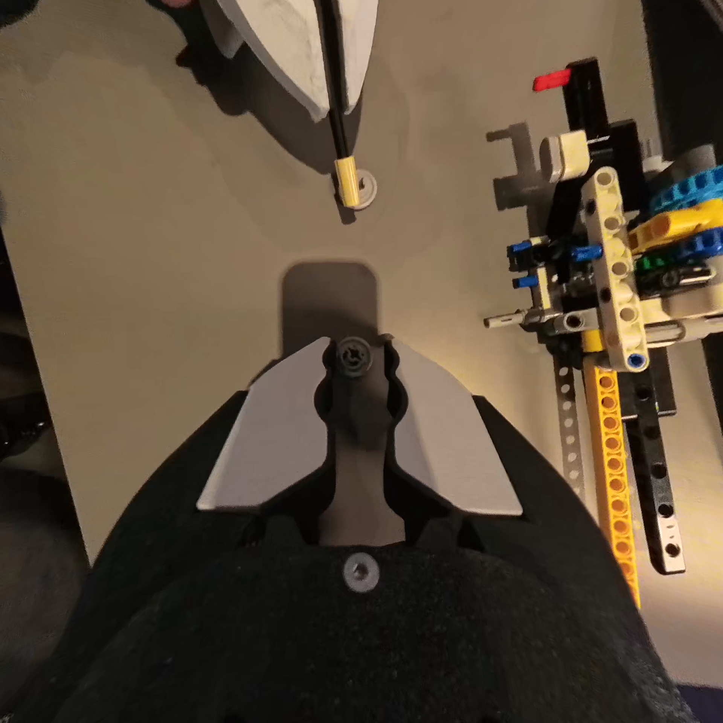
how far is it pixel [14, 503] to the small grey bush seen at [354, 362]
No need to be exact. Don't use digits.
Seven inches
Given the thin black axle seen at [338, 129] and pixel [121, 582], return the one closer to the camera.
Pixel [121, 582]
From this vantage point, how far off is the small grey bush seen at [354, 362]? No need to be exact. Don't use digits.
Six inches
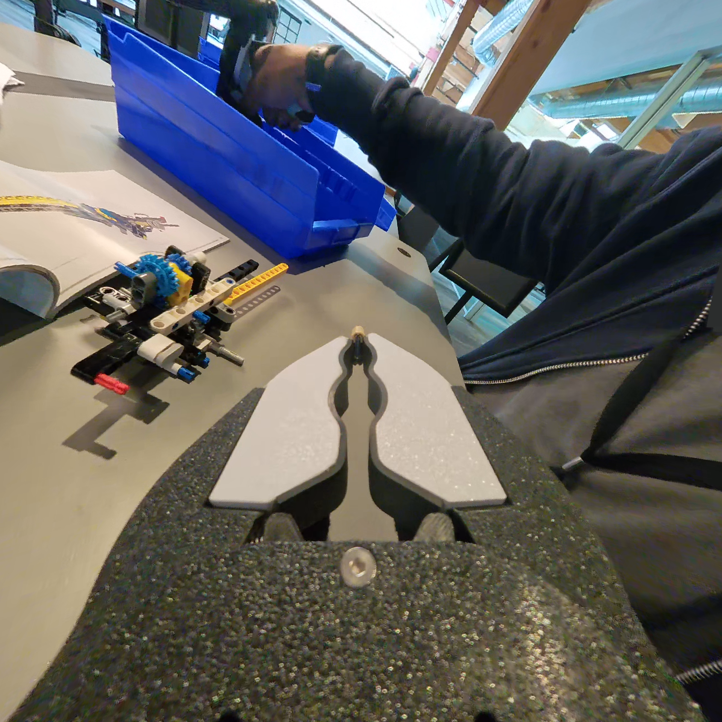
how far is it the grey table seen at [58, 488] to the bin seen at [219, 168]
No need to be exact. Don't use digits.
Fourteen inches
Given the bin seen at [219, 168] and the part-built lego model seen at [168, 312], return the one closer to the camera.
The part-built lego model
From this vantage point, how far off is the open instruction booklet seen at [90, 226]? No need to be exact. Don't use digits.
Eight inches
